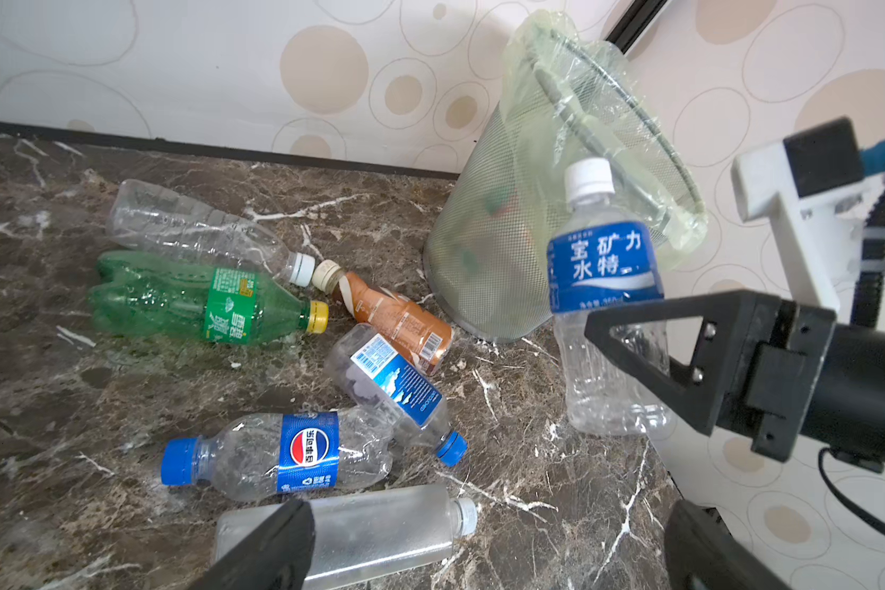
The along-axis distance from the fingertips to the brown bottle at <420, 335> works out to eleven inches.
The remaining forward travel before the fingers are even with the green bottle at <155, 295> is seven inches.
The green bottle at <155, 295> lies to the gripper's left.
To line the gripper up with the brown bottle at <420, 335>, it needs to move three inches to the left.
